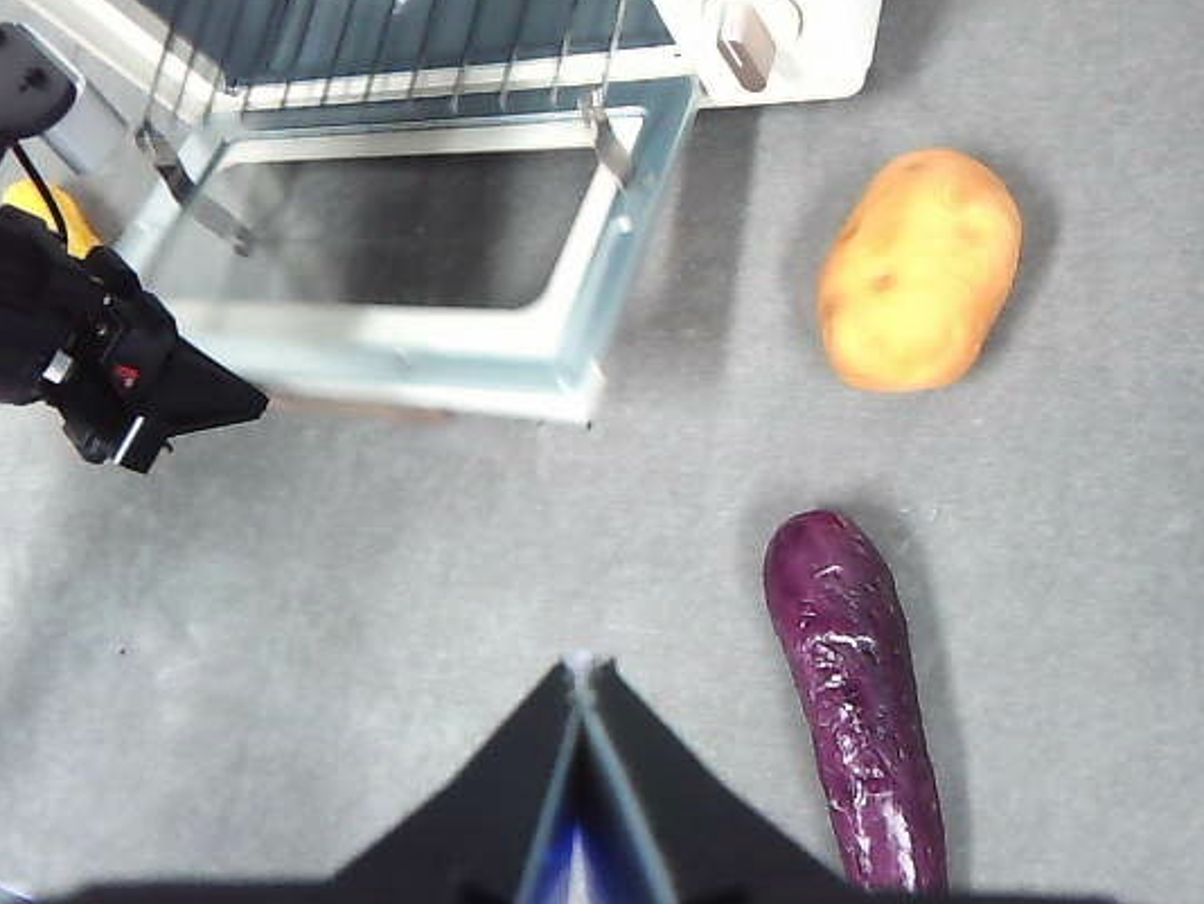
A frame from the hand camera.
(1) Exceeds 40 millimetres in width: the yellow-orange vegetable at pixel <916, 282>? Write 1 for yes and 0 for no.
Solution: 1
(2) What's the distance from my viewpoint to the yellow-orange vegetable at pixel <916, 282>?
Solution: 347 millimetres
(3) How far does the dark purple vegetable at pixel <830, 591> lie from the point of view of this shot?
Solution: 344 millimetres
